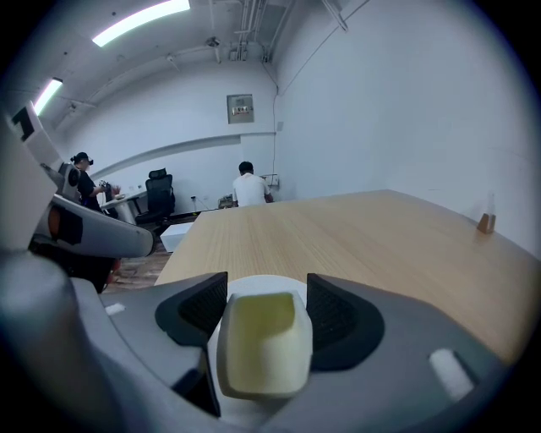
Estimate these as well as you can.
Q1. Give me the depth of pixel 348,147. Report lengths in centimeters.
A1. approx. 83.4 cm

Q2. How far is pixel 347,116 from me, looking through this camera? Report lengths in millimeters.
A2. approx. 752 mm

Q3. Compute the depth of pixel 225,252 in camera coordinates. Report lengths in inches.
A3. approx. 8.3 in

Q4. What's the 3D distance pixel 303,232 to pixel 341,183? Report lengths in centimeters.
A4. approx. 94.6 cm

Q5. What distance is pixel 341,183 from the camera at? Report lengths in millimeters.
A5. approx. 976 mm

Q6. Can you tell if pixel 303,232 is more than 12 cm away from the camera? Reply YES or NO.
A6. YES

